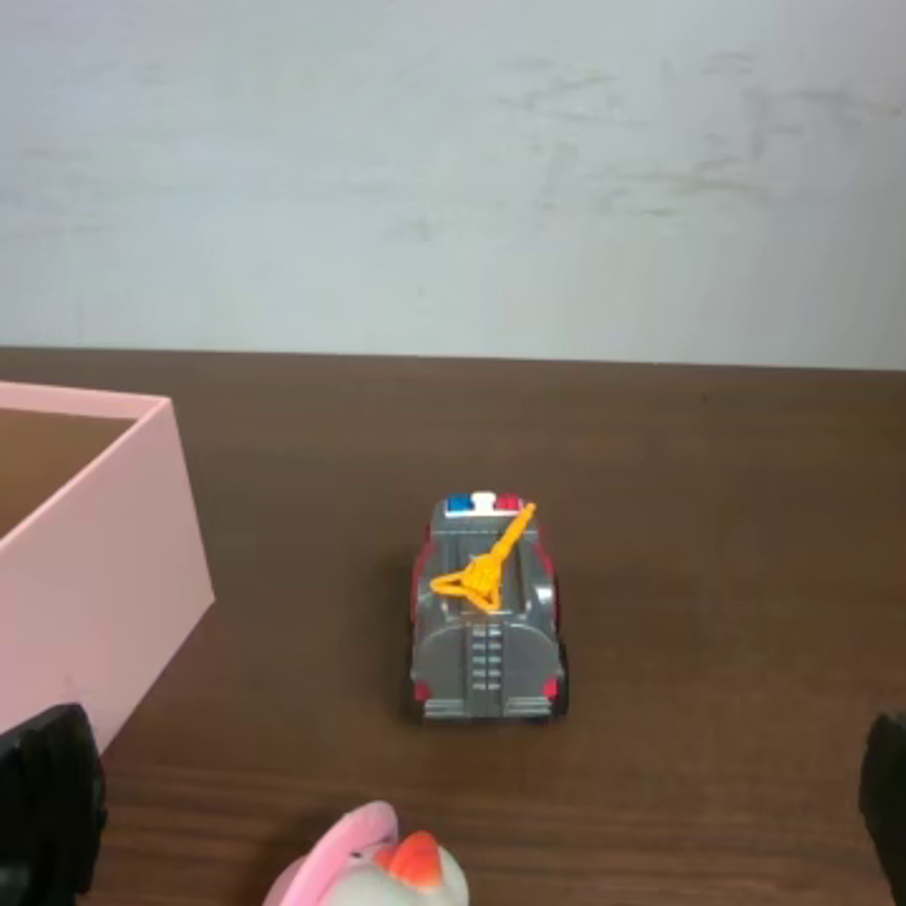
What would it take, sideways and vertically, for the arm to point at the pink-and-white duck toy located at (x=361, y=869) (millimetres)? Answer in a sentence.
Answer: In the plane normal to the approach direction, the tool must move to align with the pink-and-white duck toy located at (x=361, y=869) by 36 mm left and 124 mm down.
How far left/right must the TCP travel to sit in line with the box located at (x=49, y=615) (millimetres)? Answer in a sentence.
Answer: The off-center distance of the box located at (x=49, y=615) from the gripper centerline is 142 mm left.
How far ahead, along the approach direction, is the box located at (x=49, y=615) from the gripper fingers (millimetres)? Answer in a sentence.
Answer: Counting only the direction the gripper points, the box located at (x=49, y=615) is ahead of the jaw tips by 141 mm.
From the fingertips, how far forward (along the gripper axis) is the pink-and-white duck toy located at (x=361, y=869) (millimetres)? Answer in a sentence.
Answer: In the gripper's forward direction, the gap from the tips to the pink-and-white duck toy located at (x=361, y=869) measures 81 mm.
